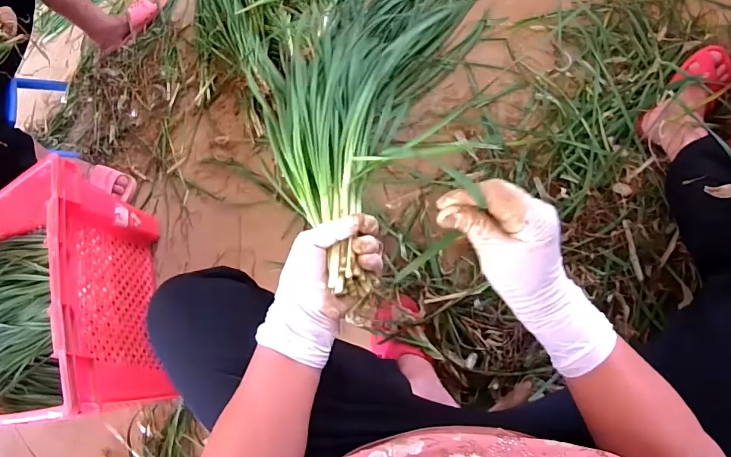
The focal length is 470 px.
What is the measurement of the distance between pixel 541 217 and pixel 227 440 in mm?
307

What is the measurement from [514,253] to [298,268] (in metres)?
0.190

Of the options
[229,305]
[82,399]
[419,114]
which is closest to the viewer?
[229,305]

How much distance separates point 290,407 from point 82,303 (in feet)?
1.608

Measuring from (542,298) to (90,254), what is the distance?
0.724 meters

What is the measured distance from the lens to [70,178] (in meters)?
0.652

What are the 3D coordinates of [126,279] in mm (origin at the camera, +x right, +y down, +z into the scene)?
(-447, 100, 790)

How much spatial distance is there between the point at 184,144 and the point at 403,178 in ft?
1.602

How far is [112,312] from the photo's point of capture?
2.373ft

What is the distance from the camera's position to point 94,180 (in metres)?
0.928

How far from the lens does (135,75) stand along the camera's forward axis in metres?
1.027

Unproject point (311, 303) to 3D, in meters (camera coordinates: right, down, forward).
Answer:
(-0.047, 0.065, 0.402)

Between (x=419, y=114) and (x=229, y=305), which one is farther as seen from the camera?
(x=419, y=114)

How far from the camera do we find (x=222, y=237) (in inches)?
33.88

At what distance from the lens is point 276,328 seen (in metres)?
0.398

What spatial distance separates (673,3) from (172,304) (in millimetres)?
989

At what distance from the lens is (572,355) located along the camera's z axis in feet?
1.049

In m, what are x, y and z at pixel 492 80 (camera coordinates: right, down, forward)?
(0.224, -0.260, 0.777)

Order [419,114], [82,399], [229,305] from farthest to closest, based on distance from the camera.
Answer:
1. [419,114]
2. [82,399]
3. [229,305]

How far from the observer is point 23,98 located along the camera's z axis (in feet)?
4.184

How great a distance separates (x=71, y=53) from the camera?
119.5 cm

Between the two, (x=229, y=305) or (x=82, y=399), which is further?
(x=82, y=399)
